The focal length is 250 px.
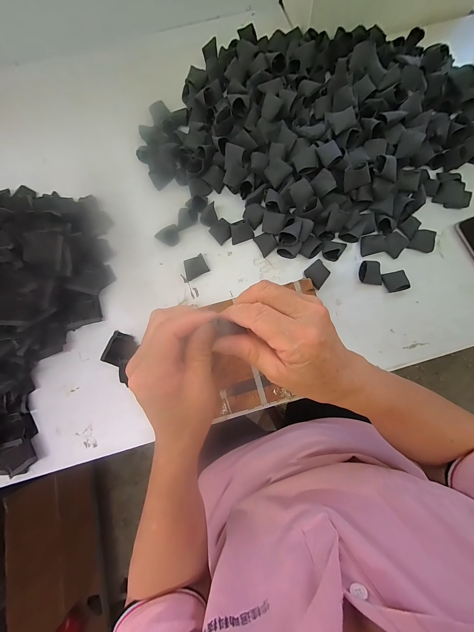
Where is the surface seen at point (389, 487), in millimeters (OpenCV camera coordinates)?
(147, 164, 240)

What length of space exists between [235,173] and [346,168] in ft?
0.608

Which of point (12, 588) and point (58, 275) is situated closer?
point (58, 275)

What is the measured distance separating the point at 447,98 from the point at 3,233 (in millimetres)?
837

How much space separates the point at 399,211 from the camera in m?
0.443

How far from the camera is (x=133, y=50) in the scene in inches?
25.10

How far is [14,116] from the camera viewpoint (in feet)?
1.943

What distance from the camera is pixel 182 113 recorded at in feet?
1.654

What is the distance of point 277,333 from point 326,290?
30.8cm

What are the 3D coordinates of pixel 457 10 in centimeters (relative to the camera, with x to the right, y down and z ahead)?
(49.9, -69.2, 56.6)

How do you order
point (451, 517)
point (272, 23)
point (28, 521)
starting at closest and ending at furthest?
1. point (451, 517)
2. point (272, 23)
3. point (28, 521)

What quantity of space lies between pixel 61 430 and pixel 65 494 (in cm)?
63.5

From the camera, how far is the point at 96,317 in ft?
1.383

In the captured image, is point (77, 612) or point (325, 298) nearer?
point (325, 298)

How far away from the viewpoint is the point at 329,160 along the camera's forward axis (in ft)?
1.329

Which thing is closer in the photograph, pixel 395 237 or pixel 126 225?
pixel 395 237

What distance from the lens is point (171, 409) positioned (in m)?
0.171

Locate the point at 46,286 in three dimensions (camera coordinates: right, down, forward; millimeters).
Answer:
(-293, -46, 383)

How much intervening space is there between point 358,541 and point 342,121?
558mm

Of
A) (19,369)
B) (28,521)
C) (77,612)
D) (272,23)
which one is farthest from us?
(77,612)

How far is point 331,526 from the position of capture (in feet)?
0.723

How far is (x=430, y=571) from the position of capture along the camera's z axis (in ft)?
0.579

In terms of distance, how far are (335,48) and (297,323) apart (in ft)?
2.226
